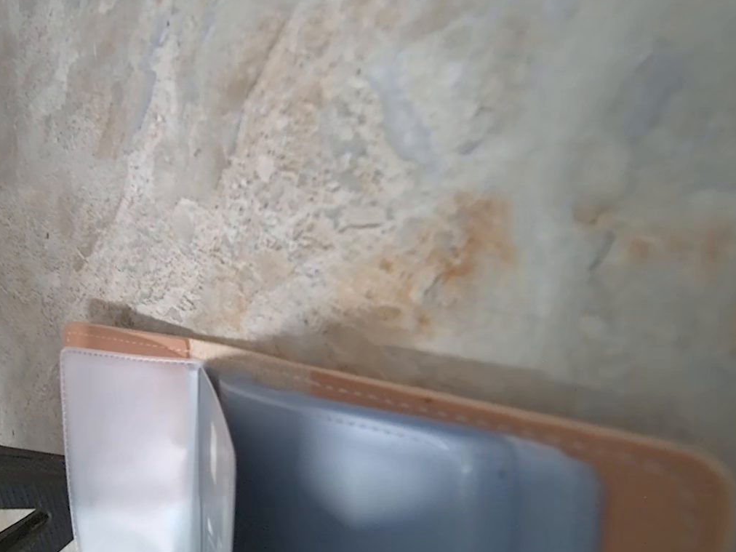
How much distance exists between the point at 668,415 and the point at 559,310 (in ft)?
0.056

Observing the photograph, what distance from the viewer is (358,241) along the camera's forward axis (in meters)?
0.096

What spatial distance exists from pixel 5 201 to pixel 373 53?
189 millimetres

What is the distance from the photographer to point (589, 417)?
0.251 ft

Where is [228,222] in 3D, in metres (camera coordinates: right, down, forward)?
(-0.034, -0.012, 0.115)

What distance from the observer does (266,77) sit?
107 mm

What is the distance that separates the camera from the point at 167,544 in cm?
10.8

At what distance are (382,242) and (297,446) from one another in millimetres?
39

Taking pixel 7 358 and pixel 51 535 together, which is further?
pixel 7 358

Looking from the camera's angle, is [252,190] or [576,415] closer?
[576,415]

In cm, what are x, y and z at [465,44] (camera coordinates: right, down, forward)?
(1.3, -3.1, 8.6)

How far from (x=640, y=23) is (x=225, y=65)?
7.6 centimetres

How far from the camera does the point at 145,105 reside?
0.131 metres

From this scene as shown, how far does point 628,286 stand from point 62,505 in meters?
0.154

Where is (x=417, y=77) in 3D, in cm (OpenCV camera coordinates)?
(0.6, -2.9, 9.0)

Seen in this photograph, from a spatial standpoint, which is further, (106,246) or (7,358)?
(7,358)

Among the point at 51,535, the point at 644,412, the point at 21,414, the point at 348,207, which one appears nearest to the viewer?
the point at 644,412

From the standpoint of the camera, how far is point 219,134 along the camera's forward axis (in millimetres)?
116

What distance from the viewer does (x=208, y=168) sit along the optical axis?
0.387ft

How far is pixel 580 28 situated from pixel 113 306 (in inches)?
5.18

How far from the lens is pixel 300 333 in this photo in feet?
0.339

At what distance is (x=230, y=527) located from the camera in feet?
0.315

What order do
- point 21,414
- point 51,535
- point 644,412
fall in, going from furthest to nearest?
point 21,414 → point 51,535 → point 644,412
